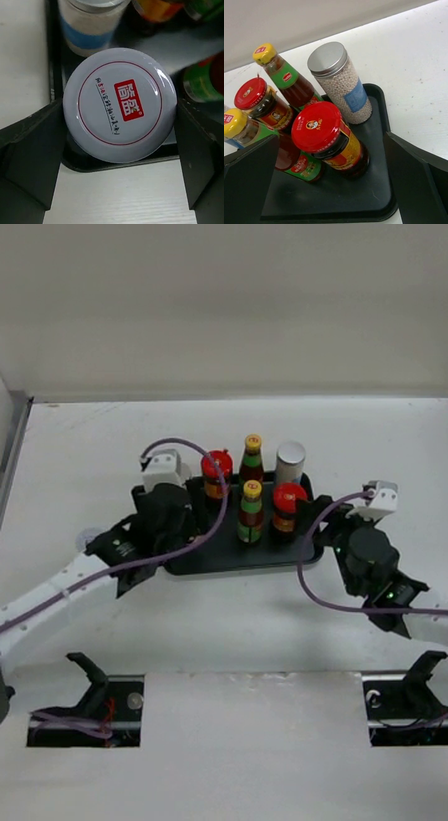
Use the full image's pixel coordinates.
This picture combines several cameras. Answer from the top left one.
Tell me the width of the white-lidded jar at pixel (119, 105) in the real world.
About 6.0 centimetres.
